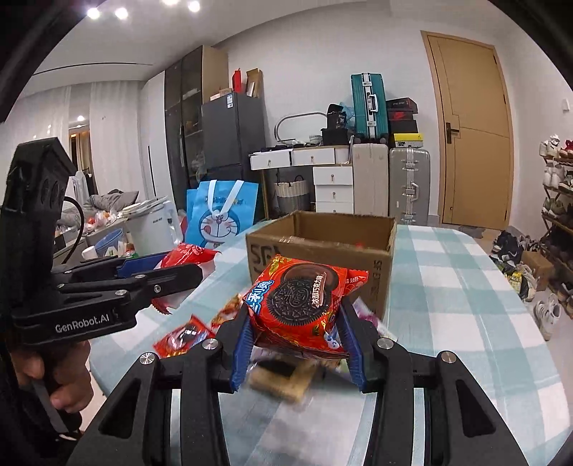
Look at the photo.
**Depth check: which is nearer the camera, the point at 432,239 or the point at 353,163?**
point at 432,239

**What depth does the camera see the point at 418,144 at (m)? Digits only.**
1.63

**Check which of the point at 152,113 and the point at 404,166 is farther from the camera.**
point at 152,113

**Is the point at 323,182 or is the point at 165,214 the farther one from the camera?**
point at 323,182

